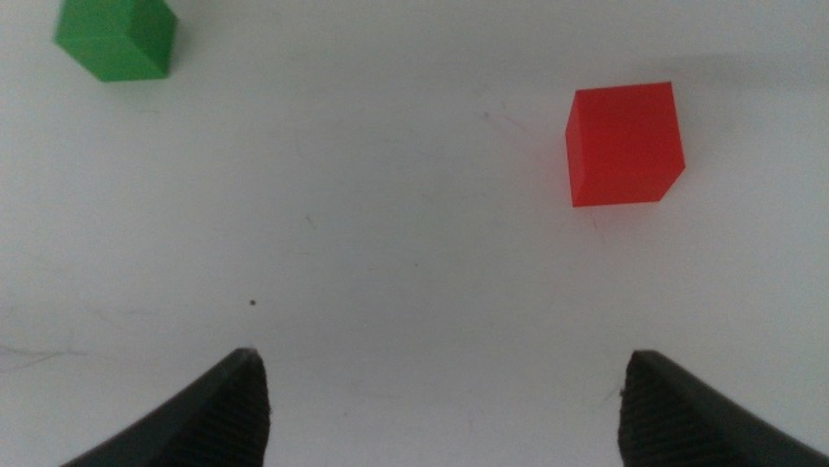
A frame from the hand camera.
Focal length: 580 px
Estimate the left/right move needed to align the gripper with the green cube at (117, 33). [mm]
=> left 191 mm
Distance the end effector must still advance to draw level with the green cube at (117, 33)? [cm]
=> about 28 cm
